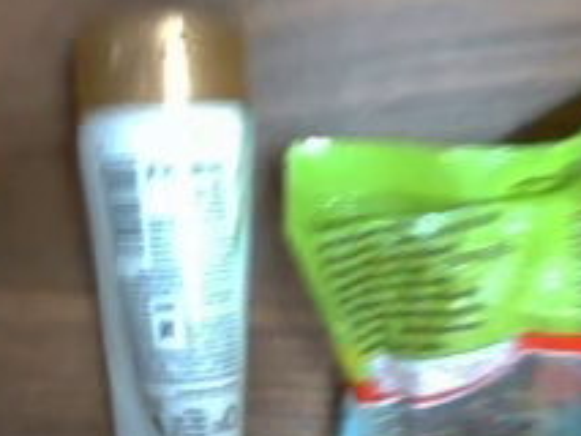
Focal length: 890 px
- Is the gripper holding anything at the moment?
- Nothing that can be seen.
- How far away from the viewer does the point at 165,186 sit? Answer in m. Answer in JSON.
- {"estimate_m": 0.236}
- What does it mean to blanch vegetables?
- Boil them briefly, then cool them in ice water.
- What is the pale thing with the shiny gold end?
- It looks like a white bottle or tube with a gold cap.
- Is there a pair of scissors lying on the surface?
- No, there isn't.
